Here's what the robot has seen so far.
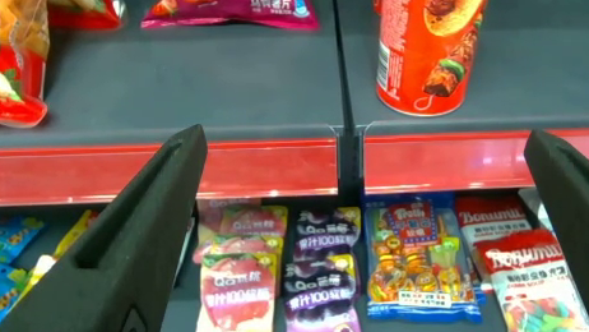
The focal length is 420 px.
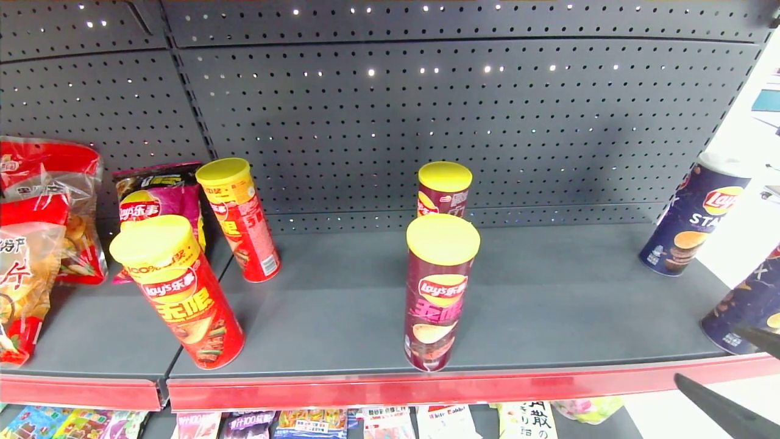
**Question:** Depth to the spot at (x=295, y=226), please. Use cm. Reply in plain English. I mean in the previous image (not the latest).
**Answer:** Measured from the camera, the spot at (x=295, y=226) is 70.4 cm away.

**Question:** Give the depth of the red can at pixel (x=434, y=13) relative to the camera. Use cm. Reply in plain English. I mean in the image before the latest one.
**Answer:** From where the picture was taken, the red can at pixel (x=434, y=13) is about 23.3 cm away.

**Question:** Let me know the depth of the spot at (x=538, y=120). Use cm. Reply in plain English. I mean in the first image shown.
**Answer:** The range from the camera to the spot at (x=538, y=120) is 27.4 cm.

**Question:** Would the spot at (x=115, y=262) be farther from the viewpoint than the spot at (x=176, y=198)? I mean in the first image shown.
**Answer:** No

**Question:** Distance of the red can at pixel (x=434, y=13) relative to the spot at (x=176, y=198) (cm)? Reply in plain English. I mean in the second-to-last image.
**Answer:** As the crow flies, the spot at (x=176, y=198) to the red can at pixel (x=434, y=13) is 19.4 cm.

